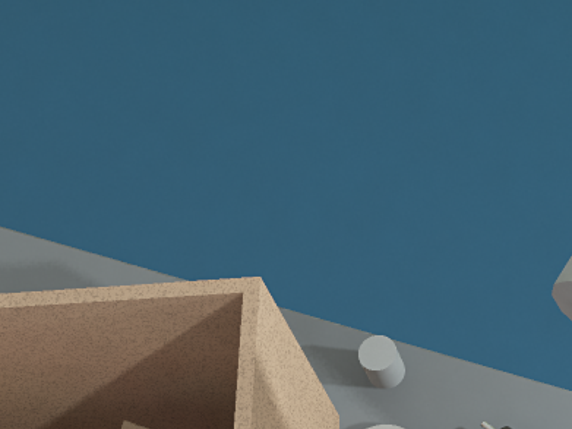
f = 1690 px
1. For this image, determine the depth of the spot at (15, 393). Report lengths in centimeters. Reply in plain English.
In this image, the depth of the spot at (15, 393) is roughly 115.9 cm.
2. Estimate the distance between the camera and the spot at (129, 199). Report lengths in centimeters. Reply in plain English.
The spot at (129, 199) sits 241.0 cm from the camera.
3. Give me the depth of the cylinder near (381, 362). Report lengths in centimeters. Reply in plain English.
The cylinder near (381, 362) is at a depth of 116.7 cm.
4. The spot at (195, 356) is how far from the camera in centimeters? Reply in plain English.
The distance between the lens and the spot at (195, 356) is 108.8 cm.
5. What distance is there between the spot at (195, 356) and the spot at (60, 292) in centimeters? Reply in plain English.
The distance separating the spot at (195, 356) and the spot at (60, 292) is roughly 10.6 cm.
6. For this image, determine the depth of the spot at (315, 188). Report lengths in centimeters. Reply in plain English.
The camera sees the spot at (315, 188) at a depth of 234.4 cm.
